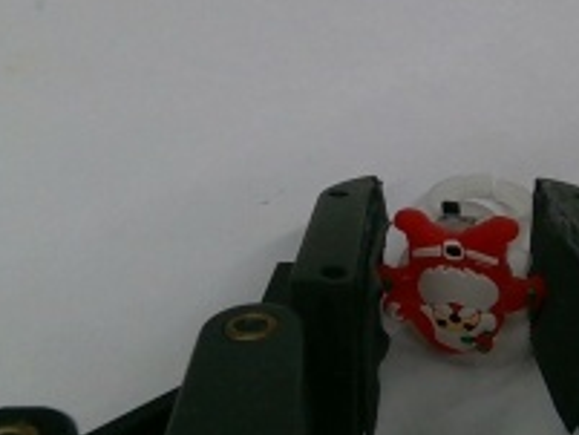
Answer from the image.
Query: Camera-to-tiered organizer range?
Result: I don't see any tiered organizer in this image.
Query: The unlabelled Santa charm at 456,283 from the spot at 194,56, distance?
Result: around 0.088 m
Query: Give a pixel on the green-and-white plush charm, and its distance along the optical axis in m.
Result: No green-and-white plush charm in view, so I can't say.
